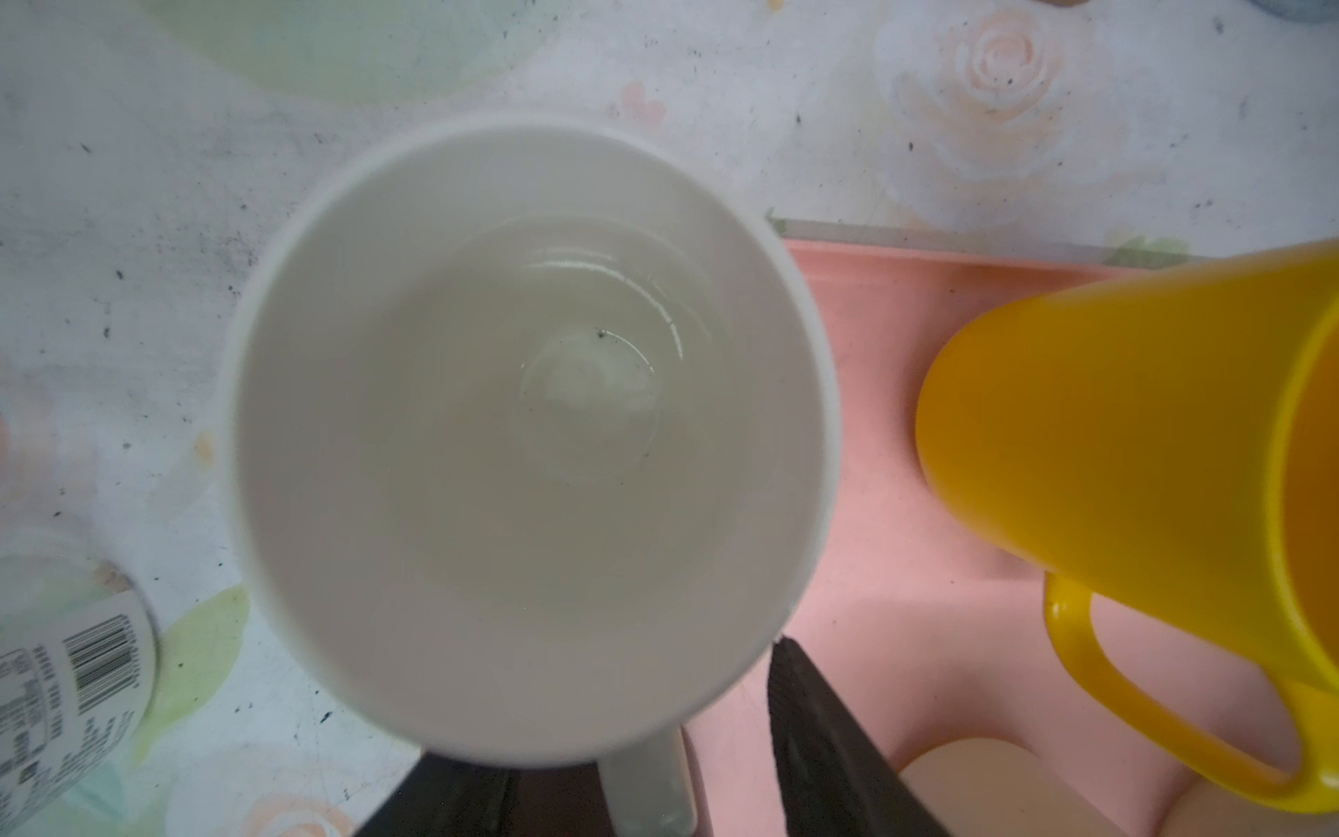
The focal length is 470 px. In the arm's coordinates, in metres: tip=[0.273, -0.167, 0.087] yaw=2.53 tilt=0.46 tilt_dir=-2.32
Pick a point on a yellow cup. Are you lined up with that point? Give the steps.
Yellow cup: at (1127, 413)
Going straight down, the gripper lands at: (633, 553)
Gap right in the picture: about 0.095 m
Gap up in the picture: about 0.049 m
Picture right, in the arm's axes = (cos(yaw), sin(yaw)) = (cos(2.53), sin(2.53)) = (-0.819, 0.574)
Picture up, in the arm's axes = (-sin(yaw), cos(yaw)) = (-0.574, -0.819)
Move = gap right * picture right + gap up * picture up = 0.095 * (-0.819, 0.574) + 0.049 * (-0.574, -0.819) = (-0.106, 0.014) m
Goal = tip + move = (0.273, -0.167) + (-0.106, 0.014) = (0.167, -0.153) m
Length of the move = sqrt((-0.106)^2 + 0.014^2) = 0.107 m
Lined up (within 0.02 m)? 0.107 >= 0.02, so no
